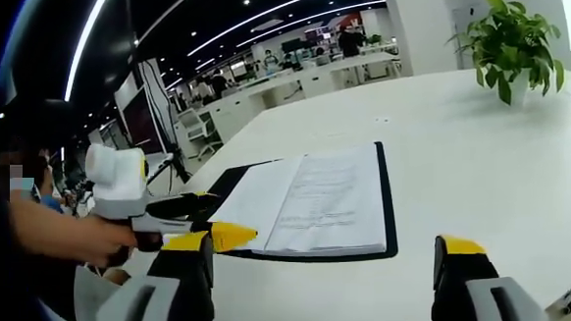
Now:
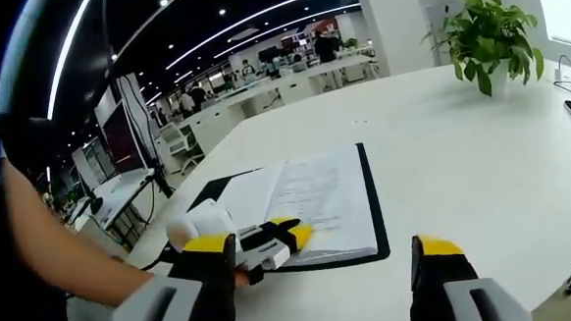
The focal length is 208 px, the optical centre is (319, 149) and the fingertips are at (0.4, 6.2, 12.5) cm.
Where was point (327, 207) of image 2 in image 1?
[341, 202]
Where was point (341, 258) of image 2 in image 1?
[352, 253]
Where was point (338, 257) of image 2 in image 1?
[349, 252]
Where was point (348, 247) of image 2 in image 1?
[359, 243]
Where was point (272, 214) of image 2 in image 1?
[288, 205]
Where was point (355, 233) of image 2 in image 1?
[367, 229]
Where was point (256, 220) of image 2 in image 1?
[272, 210]
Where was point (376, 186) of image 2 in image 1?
[391, 184]
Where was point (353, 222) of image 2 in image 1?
[366, 219]
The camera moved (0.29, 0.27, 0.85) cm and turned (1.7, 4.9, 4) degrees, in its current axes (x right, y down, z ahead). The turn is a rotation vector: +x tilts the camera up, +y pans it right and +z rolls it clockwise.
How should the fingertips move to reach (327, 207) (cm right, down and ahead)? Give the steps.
In image 1: (341, 202)
Lens distortion: small
With the camera's turn undone = (341, 202) rotated by (-1.7, -4.9, -4) degrees = (327, 207)
Disparity in x = 327 - 327 = 0 px, too small to triangulate
Depth ≈ 32.7 cm
Right of the camera ≈ 1.3 cm
Down from the camera ≈ 9.3 cm
Offset = (right, down, depth) - fingertips = (1.3, 9.3, 32.7) - (0.4, 6.2, 12.5) = (0.9, 3.1, 20.2) cm
If I closed now, would that point be between the fingertips? no
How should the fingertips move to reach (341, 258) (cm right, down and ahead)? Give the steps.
In image 1: (352, 253)
Lens distortion: too large to triangulate
Depth ≈ 24.2 cm
Right of the camera ≈ 2.9 cm
Down from the camera ≈ 14.1 cm
Offset = (right, down, depth) - fingertips = (2.9, 14.1, 24.2) - (0.4, 6.2, 12.5) = (2.5, 7.9, 11.7) cm
If I closed now, would that point be between the fingertips? no
